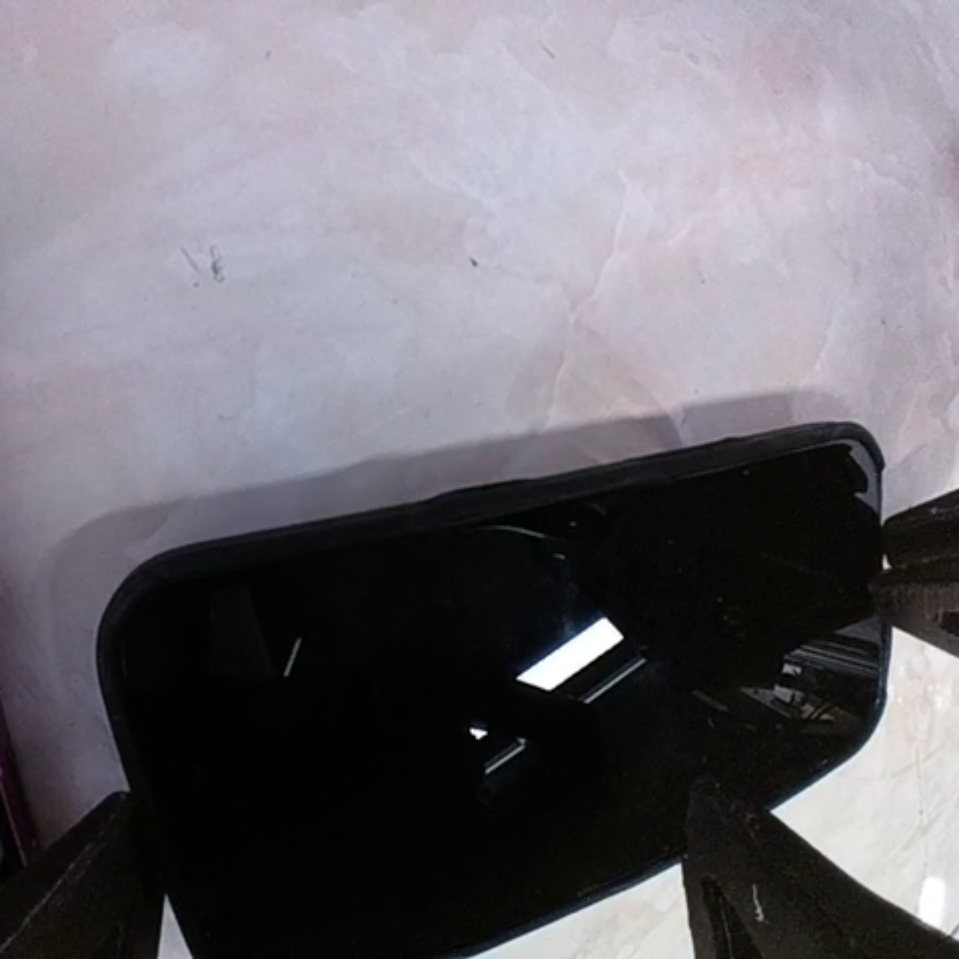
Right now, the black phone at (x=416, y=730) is 1.5 cm from the gripper tips.
